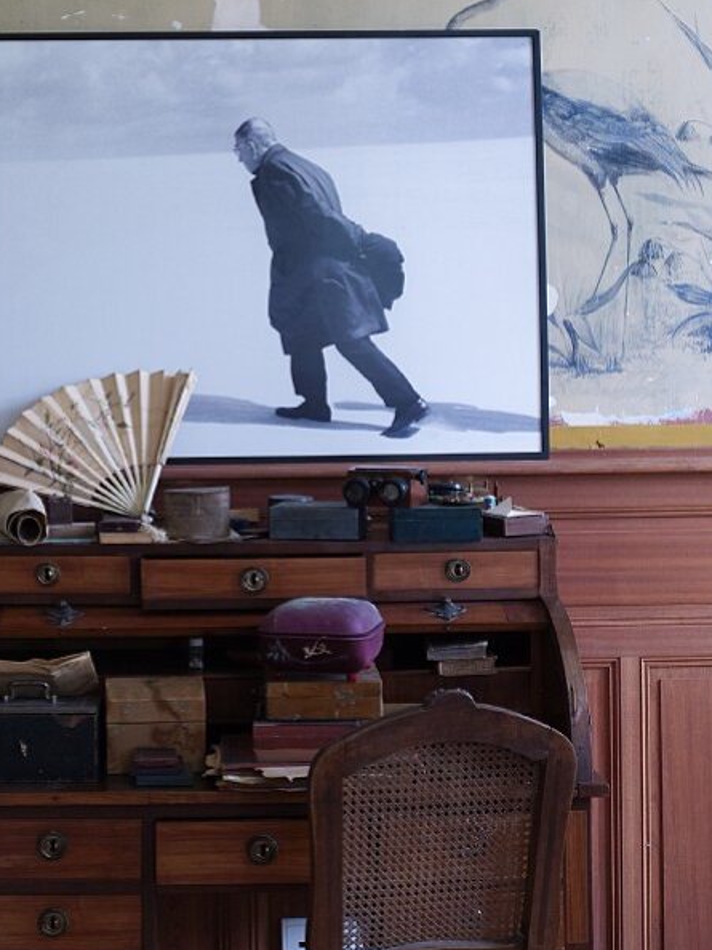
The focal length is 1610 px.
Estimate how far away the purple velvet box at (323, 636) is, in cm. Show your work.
Edges: (261, 636), (384, 636)
True size ≈ 24.0 cm
Size in pixels = 384 - 261 = 123 px
Distance = focal length · true size / size in pixels = 1610 · 24.0 / 123 = 314.1 cm
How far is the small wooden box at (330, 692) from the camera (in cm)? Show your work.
Edges: (263, 704), (383, 693)
True size ≈ 23.5 cm
Size in pixels = √((383 - 263)² + (704 - 693)²) = 121 px
Distance = focal length · true size / size in pixels = 1610 · 23.5 / 121 = 312.7 cm
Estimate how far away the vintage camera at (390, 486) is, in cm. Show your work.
Edges: (342, 489), (428, 489)
True size ≈ 18.2 cm
Size in pixels = 428 - 342 = 86 px
Distance = focal length · true size / size in pixels = 1610 · 18.2 / 86 = 340.7 cm
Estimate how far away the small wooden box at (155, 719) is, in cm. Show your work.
Edges: (104, 725), (206, 725)
True size ≈ 20.6 cm
Size in pixels = 206 - 104 = 102 px
Distance = focal length · true size / size in pixels = 1610 · 20.6 / 102 = 325.2 cm
